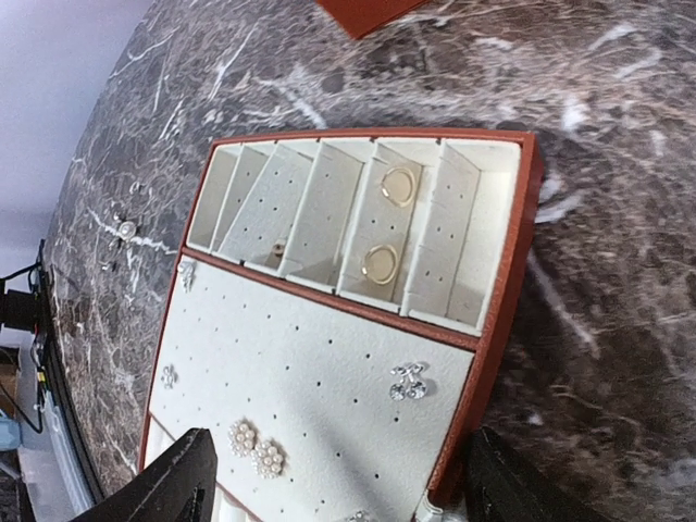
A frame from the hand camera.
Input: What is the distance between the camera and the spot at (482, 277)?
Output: 10.5 cm.
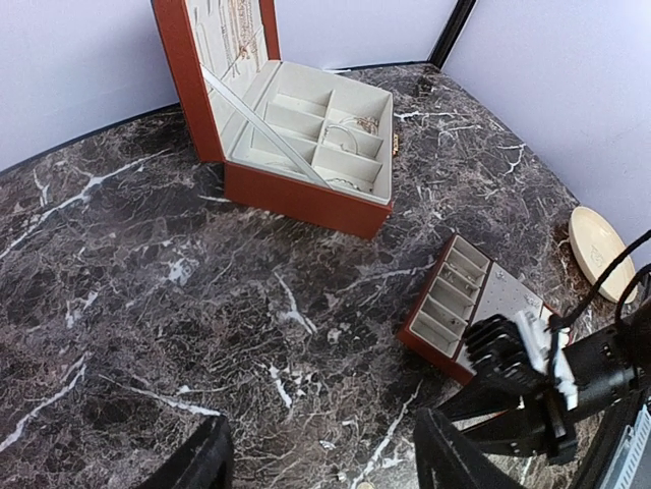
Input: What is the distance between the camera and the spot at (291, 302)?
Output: 32.9 cm.
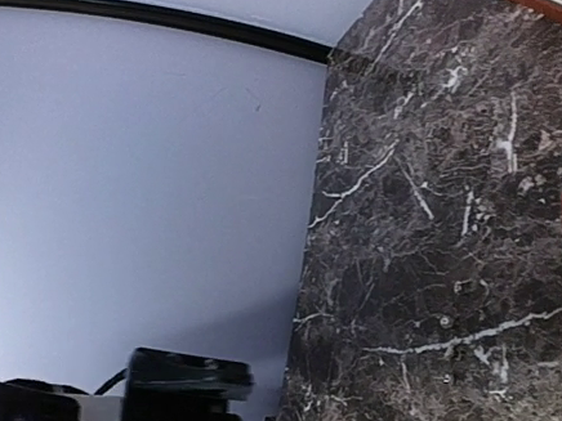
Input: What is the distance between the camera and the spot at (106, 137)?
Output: 74.7 cm.
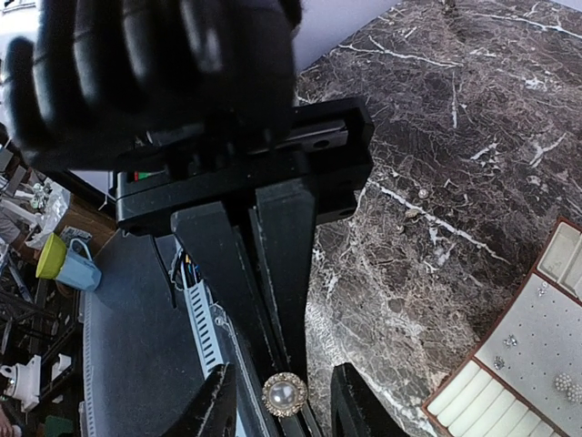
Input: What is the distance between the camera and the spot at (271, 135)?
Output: 10.6 cm.
